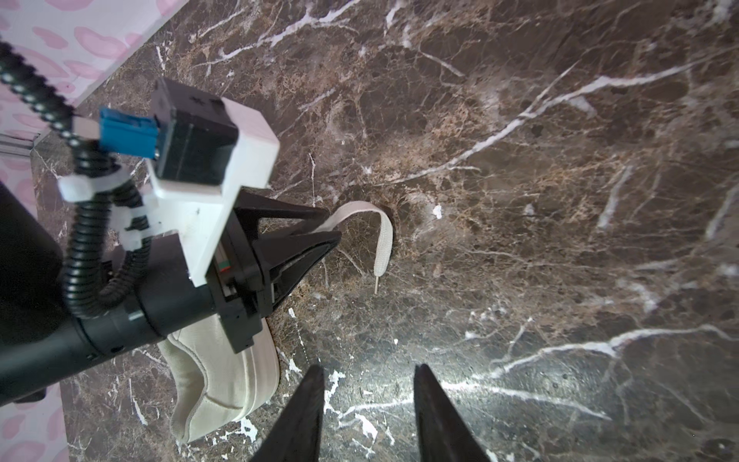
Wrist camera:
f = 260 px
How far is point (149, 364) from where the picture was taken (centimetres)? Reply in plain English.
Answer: Seen from the camera, point (149, 364) lies at a depth of 40 cm.
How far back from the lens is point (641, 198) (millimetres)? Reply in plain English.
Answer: From the viewpoint of this photo, point (641, 198) is 173 mm away.
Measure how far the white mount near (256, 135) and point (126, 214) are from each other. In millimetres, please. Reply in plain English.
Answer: The white mount near (256, 135) and point (126, 214) are 71 mm apart.
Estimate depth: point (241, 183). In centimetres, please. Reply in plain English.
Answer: Point (241, 183) is at a depth of 12 cm.
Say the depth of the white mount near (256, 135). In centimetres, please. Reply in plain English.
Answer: Relative to the camera, the white mount near (256, 135) sits at a depth of 11 cm.
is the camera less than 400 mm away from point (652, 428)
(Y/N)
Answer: Y
